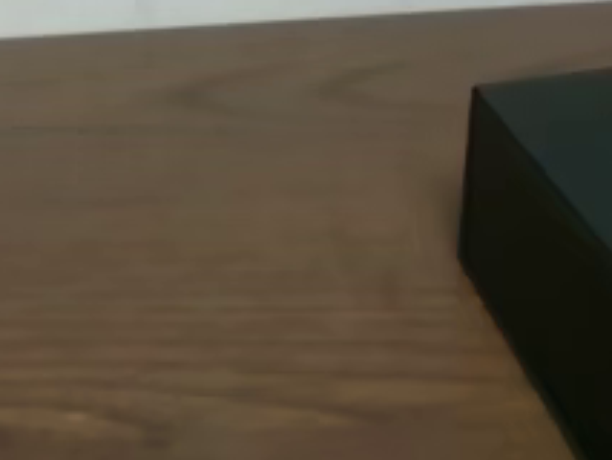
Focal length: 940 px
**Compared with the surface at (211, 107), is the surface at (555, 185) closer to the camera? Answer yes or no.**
Yes

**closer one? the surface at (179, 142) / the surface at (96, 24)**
The surface at (179, 142)

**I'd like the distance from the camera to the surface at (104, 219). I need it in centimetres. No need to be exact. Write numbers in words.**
Forty-three centimetres

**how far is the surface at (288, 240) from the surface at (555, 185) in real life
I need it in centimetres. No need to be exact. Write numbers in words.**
Fifteen centimetres

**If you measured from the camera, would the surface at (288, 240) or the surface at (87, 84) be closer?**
The surface at (288, 240)

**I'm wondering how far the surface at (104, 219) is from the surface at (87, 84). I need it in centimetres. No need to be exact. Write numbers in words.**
Fifteen centimetres

